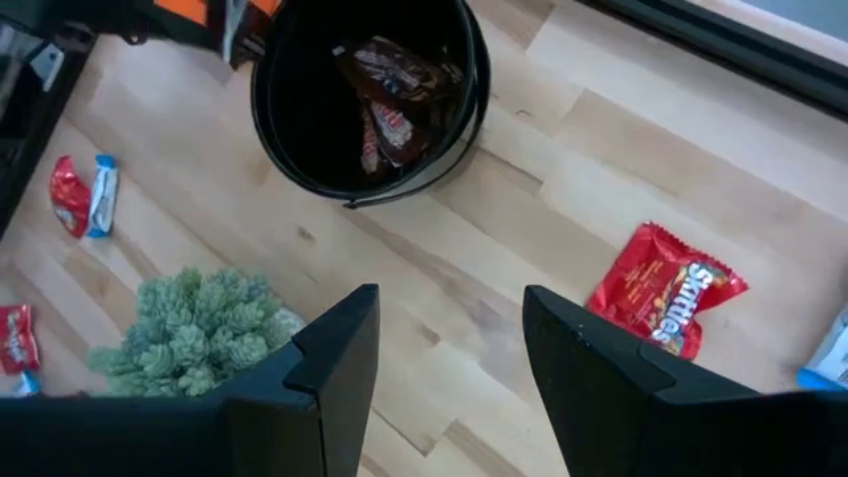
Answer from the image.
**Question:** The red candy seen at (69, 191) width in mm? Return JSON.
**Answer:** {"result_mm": 40}

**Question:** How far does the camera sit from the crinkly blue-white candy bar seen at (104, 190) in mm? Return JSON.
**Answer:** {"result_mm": 459}

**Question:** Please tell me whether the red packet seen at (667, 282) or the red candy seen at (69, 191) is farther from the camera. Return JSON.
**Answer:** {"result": "red candy"}

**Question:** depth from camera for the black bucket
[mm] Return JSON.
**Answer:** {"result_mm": 313}

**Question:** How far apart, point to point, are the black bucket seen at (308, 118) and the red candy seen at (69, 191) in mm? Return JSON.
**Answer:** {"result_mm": 347}

